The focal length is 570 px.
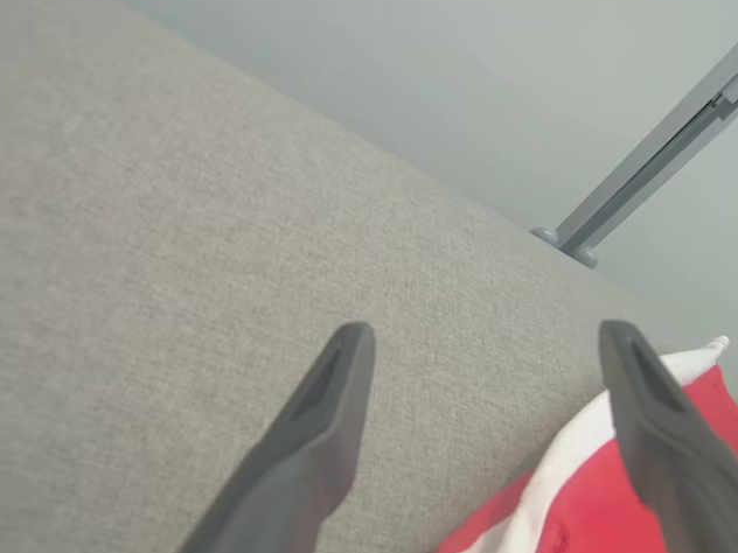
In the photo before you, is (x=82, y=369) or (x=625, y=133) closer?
(x=82, y=369)

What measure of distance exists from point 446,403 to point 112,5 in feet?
0.836

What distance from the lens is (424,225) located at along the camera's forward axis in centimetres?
31.8

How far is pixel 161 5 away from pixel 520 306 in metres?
0.459

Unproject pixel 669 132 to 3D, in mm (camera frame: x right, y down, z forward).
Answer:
(339, -167, 608)

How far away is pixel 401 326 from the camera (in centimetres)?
24.4

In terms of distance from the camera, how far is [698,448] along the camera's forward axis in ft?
0.217

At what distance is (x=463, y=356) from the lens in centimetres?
25.0

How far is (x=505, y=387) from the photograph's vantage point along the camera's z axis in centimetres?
24.8

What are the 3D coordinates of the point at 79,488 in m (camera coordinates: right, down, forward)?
(-0.069, 0.052, 0.154)

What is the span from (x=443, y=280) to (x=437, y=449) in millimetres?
99

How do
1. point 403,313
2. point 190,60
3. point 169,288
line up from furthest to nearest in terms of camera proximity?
point 190,60 → point 403,313 → point 169,288

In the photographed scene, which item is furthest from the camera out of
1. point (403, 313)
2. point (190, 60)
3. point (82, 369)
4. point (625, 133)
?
point (625, 133)

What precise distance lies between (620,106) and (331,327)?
0.503 metres

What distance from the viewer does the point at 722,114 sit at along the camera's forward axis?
58.8cm

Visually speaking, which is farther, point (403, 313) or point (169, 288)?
point (403, 313)

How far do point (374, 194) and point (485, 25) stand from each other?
1.067 ft

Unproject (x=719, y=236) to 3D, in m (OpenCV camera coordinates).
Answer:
(0.461, -0.056, 0.690)

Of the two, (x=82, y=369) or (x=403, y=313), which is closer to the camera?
(x=82, y=369)

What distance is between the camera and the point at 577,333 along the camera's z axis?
316 millimetres

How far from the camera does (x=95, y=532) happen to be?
14.9cm

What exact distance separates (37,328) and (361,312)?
0.350ft

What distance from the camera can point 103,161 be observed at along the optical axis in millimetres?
232
